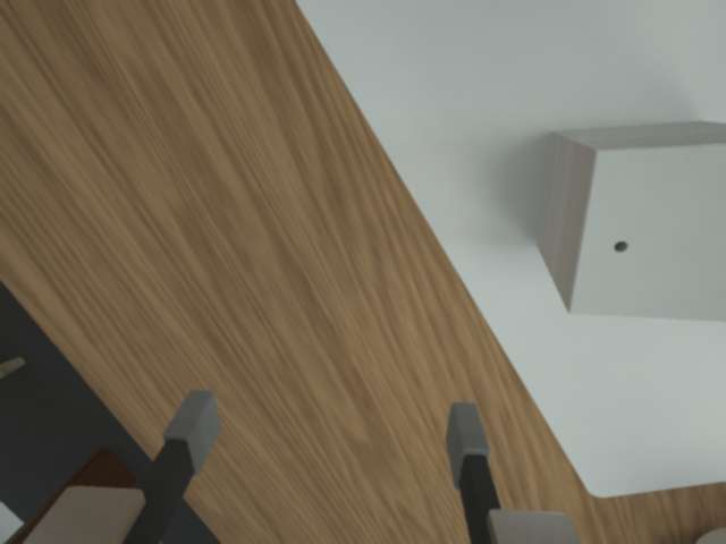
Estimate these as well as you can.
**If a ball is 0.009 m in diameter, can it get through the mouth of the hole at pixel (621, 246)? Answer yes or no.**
no

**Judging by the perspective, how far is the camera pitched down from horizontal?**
61°

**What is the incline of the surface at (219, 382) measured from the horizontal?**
0°

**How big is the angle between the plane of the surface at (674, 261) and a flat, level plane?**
0°

